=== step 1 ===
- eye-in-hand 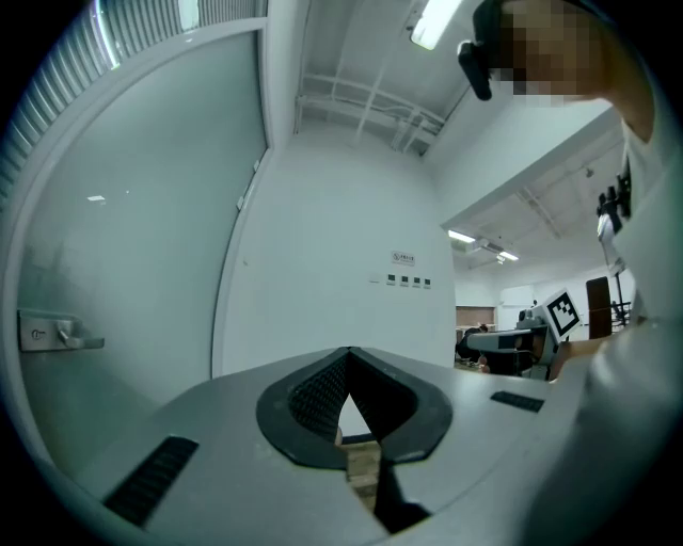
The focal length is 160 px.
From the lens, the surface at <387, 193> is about 5.3 feet away.
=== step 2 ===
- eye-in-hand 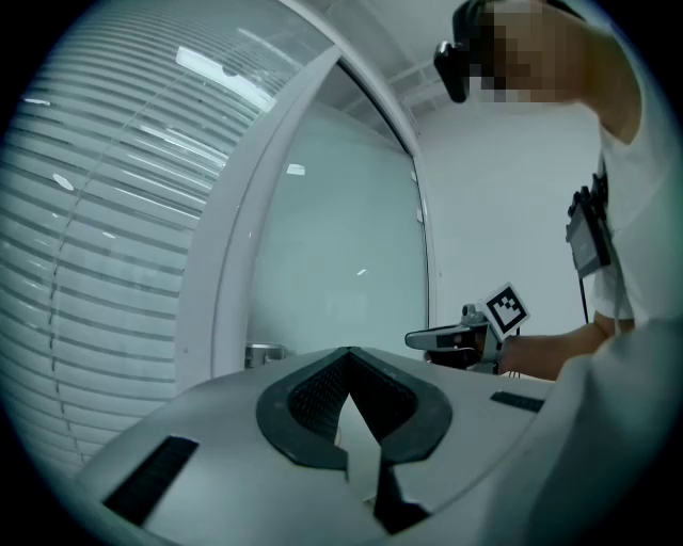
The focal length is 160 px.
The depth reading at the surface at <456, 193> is 3.5 feet.
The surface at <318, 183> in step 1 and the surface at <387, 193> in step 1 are 2.4 feet apart.
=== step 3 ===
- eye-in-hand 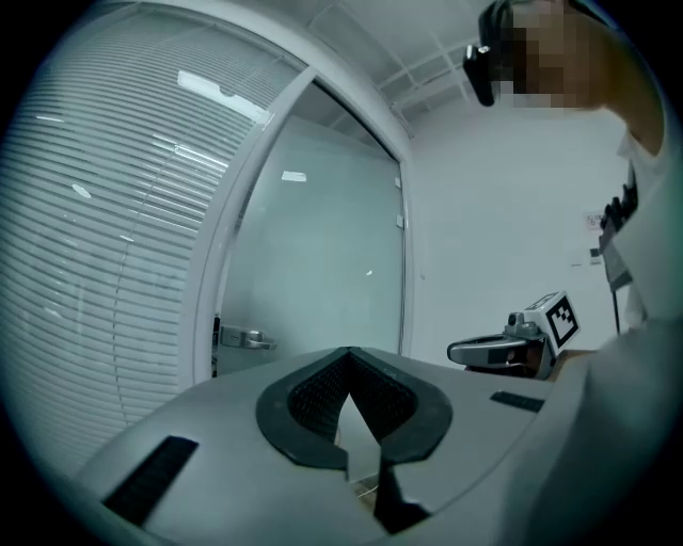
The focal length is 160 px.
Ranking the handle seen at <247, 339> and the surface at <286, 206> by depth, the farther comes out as the surface at <286, 206>.
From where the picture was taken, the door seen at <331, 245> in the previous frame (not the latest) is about 2.0 feet away.
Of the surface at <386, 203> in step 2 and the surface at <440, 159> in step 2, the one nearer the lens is the surface at <386, 203> in step 2.
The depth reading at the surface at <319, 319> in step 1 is 3.8 feet.
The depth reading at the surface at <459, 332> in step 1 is 13.2 feet.
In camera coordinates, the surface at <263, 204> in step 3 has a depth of 1.4 feet.
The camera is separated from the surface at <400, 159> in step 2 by 3.3 feet.
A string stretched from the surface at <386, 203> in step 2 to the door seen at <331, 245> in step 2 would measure 1.4 feet.
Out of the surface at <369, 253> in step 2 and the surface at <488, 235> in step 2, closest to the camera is the surface at <369, 253> in step 2.
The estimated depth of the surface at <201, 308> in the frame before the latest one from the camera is 0.4 feet.
